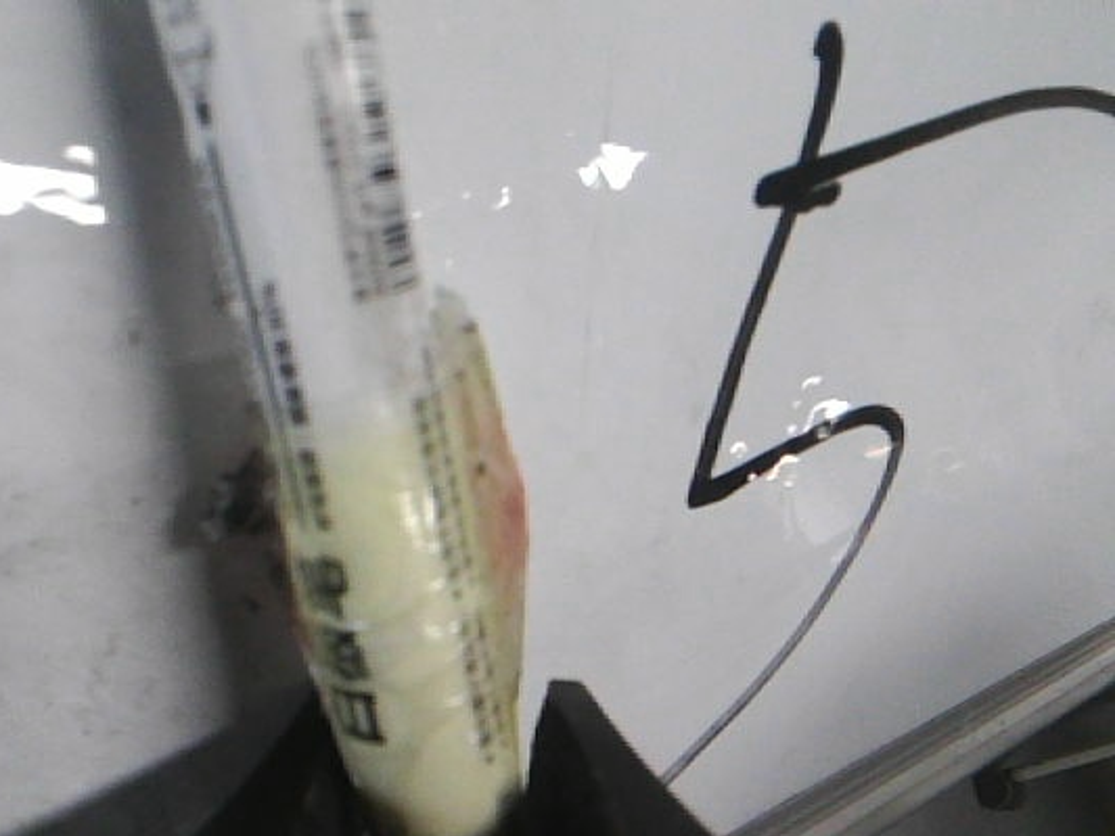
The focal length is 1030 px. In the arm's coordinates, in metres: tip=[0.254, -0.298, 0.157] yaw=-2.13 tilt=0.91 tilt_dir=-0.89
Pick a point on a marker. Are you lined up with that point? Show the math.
Marker: pixel (383, 523)
Spot straight below the gripper: (443, 752)
Gap right in the image: about -0.022 m
Gap up in the image: about 0.009 m
Image right, in the arm's axes = (cos(yaw), sin(yaw)) = (cos(-2.13), sin(-2.13)) = (-0.531, -0.848)
Image up, in the arm's axes = (-sin(yaw), cos(yaw)) = (0.848, -0.531)
Move = gap right * image right + gap up * image up = -0.022 * (-0.531, -0.848) + 0.009 * (0.848, -0.531) = (0.019, 0.014) m
New position = tip + move = (0.254, -0.298) + (0.019, 0.014) = (0.273, -0.284) m
Length of the move = sqrt(0.019^2 + 0.014^2) = 0.024 m
Lined up (within 0.02 m)? 0.024 >= 0.02, so no
